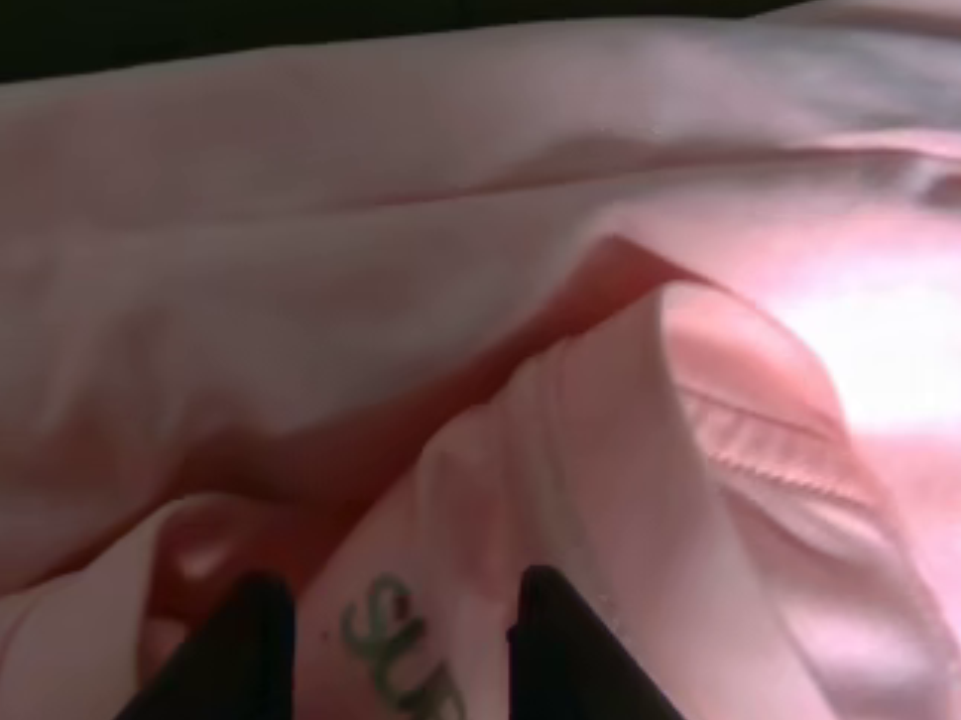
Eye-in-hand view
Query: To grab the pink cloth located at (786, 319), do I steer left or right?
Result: right
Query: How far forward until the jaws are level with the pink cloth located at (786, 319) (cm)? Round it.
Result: 4 cm
